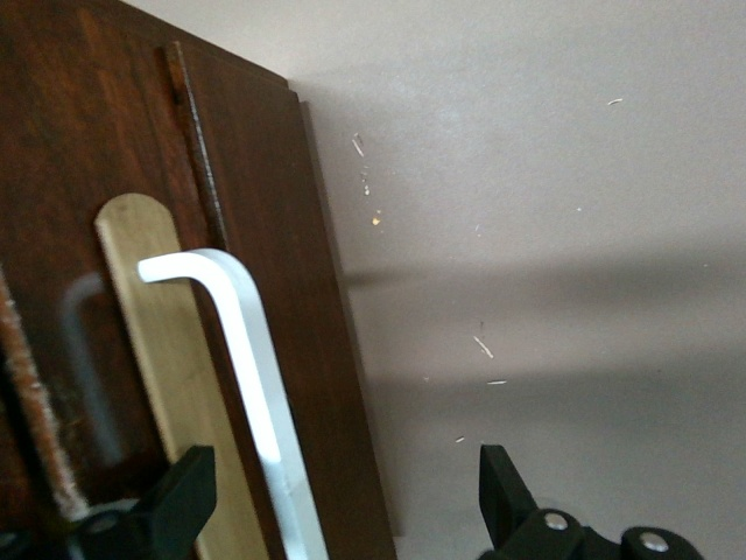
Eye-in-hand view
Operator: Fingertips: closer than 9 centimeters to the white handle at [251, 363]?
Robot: yes
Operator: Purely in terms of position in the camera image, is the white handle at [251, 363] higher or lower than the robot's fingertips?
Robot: higher
